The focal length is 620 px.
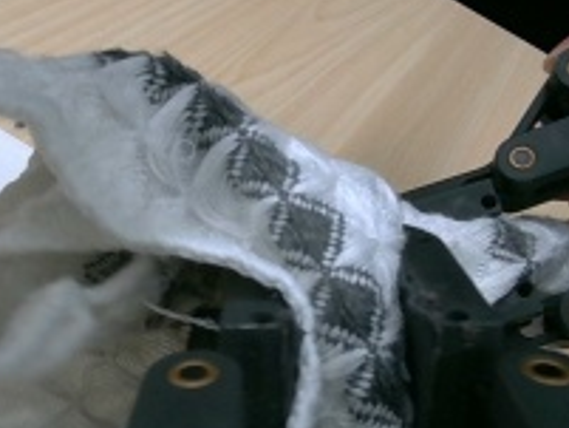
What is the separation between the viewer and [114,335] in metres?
0.09

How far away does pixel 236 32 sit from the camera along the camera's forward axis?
343 millimetres

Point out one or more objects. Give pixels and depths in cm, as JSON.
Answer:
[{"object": "patterned cloth", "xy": [250, 177], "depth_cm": 8.9}]

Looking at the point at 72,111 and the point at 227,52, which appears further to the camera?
the point at 227,52

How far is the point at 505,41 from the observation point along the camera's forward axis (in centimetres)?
44.7

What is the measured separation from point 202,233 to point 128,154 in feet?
0.05

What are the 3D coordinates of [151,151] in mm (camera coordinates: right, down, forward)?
(-20, -9, 91)

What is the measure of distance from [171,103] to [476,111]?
0.31 m

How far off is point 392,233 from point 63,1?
0.28 metres

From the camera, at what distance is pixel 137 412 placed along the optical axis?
6.4cm

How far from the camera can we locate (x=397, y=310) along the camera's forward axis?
0.09m

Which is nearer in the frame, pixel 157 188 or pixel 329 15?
pixel 157 188

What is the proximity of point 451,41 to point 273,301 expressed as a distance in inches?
14.86

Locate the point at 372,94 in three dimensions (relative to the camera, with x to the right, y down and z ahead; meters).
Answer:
(0.049, -0.066, 0.345)

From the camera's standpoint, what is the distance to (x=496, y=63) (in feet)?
1.38

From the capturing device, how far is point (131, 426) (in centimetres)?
6.2

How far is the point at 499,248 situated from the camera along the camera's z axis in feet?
0.38

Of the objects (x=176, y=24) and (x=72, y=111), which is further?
(x=176, y=24)
